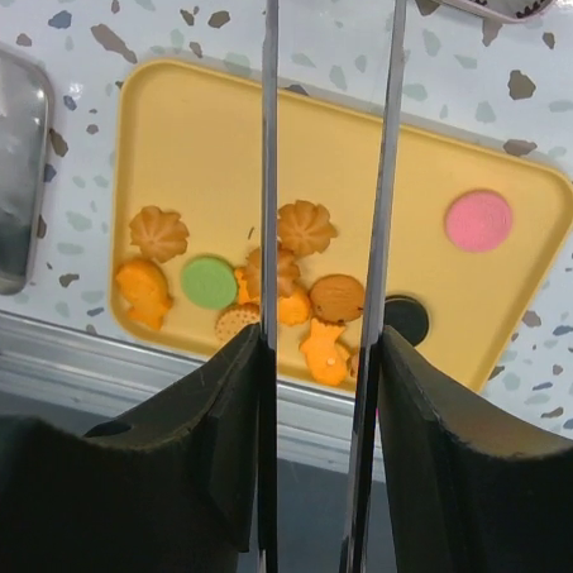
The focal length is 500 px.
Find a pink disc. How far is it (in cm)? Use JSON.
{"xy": [480, 218], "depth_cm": 33.9}
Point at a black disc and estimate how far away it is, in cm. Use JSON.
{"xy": [406, 316], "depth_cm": 37.4}
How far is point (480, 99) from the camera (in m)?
0.309
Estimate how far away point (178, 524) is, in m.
0.061
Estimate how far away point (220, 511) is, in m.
0.080
